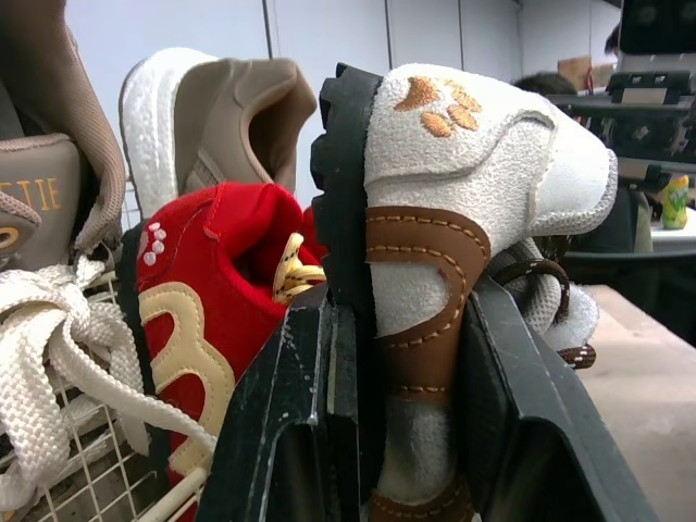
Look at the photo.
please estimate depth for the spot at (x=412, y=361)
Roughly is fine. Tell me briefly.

7 cm, roughly.

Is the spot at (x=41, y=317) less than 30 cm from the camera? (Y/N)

Y

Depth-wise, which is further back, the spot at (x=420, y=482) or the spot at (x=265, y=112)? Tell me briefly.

The spot at (x=265, y=112), by depth.

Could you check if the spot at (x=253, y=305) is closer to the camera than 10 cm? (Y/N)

N

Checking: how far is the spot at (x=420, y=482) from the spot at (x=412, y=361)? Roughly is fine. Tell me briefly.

Approximately 2 cm.

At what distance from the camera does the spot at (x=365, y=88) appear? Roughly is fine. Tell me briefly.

Maybe 8 cm.

